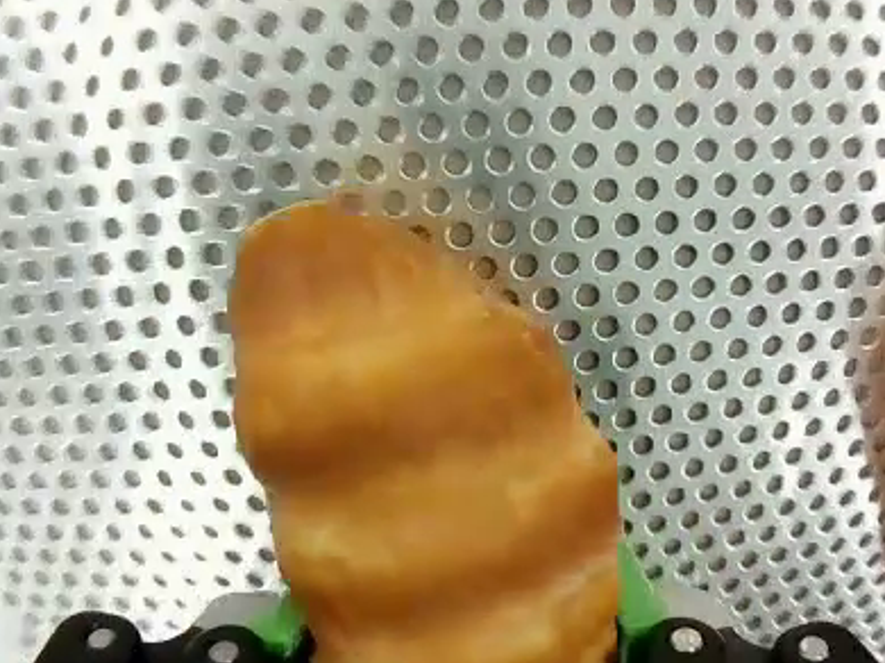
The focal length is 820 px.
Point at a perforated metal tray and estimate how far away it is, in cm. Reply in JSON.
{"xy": [695, 28], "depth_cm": 14.6}
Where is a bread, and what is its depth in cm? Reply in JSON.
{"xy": [434, 468], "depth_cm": 9.7}
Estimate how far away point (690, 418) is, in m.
0.17
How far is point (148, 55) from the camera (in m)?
0.14
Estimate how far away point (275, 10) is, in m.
0.14
